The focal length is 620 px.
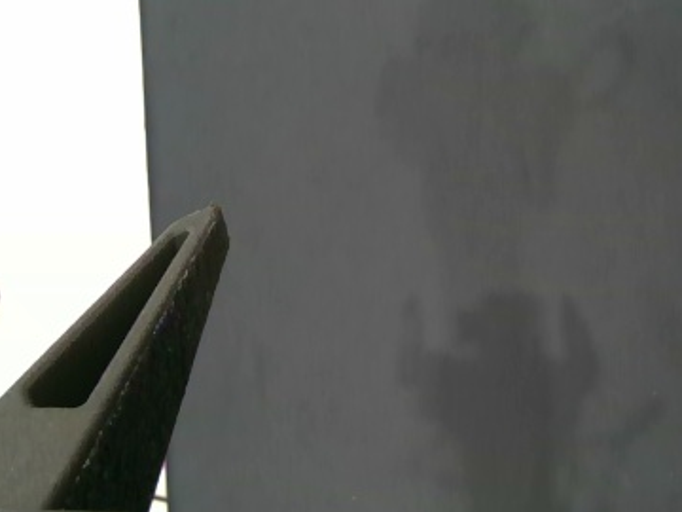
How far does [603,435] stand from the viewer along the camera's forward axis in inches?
15.42

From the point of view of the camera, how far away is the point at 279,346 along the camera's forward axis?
45.1 centimetres

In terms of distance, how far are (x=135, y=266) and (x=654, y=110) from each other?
38.2cm

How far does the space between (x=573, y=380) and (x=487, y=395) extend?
58 millimetres

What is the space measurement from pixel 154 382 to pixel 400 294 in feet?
1.127

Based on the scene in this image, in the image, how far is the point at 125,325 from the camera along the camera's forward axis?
0.097 m

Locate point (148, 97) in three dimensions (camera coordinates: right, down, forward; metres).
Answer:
(-0.142, -0.119, 0.479)

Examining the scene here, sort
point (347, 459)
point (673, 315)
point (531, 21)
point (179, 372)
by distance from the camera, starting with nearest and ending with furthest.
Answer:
1. point (179, 372)
2. point (673, 315)
3. point (531, 21)
4. point (347, 459)

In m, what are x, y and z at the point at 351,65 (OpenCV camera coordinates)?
(0.009, -0.135, 0.438)

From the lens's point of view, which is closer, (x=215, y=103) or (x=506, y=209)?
(x=506, y=209)

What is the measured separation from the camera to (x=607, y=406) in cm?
39.1

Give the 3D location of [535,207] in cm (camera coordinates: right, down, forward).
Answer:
(13.2, -3.3, 40.4)

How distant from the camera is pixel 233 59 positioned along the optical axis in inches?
18.16

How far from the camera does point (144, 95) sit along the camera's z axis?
0.481 m

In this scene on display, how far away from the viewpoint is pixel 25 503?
0.223 ft

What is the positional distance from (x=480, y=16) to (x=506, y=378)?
0.819 ft

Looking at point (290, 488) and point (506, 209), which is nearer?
point (506, 209)

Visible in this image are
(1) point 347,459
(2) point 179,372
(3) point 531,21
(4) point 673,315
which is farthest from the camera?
(1) point 347,459

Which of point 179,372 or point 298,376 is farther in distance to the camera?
point 298,376

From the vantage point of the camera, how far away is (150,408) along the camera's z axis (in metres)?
0.091

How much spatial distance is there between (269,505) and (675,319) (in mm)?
310

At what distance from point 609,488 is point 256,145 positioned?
1.117ft

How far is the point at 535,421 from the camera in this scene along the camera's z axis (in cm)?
40.4
